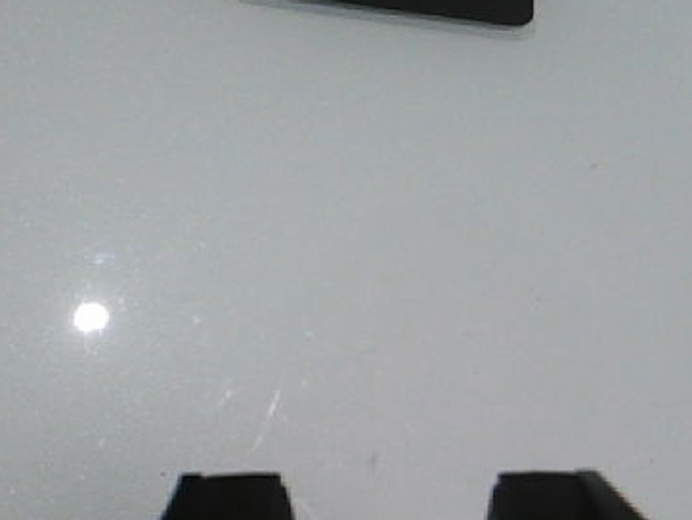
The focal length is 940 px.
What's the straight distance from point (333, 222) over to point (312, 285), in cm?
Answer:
About 3.5 centimetres
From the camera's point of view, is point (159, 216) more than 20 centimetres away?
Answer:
Yes
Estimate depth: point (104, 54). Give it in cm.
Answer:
About 46.8 centimetres
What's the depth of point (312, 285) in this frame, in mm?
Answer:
About 397 millimetres
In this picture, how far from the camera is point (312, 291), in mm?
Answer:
About 396 millimetres
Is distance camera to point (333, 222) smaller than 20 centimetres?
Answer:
No
